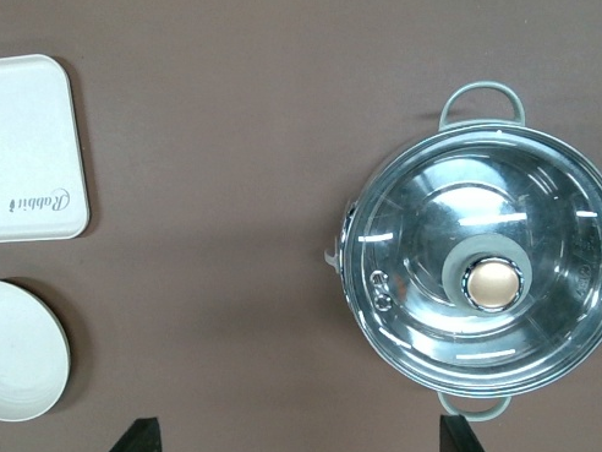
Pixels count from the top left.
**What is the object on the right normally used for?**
It is normally used for cooking food.

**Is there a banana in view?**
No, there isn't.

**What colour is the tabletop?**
The tabletop is brown.

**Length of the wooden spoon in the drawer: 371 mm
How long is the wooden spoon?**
371 mm

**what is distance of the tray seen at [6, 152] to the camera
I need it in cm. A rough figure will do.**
about 62cm

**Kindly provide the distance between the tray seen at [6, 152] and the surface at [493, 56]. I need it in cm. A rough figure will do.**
about 59cm

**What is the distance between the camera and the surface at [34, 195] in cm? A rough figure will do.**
about 62cm

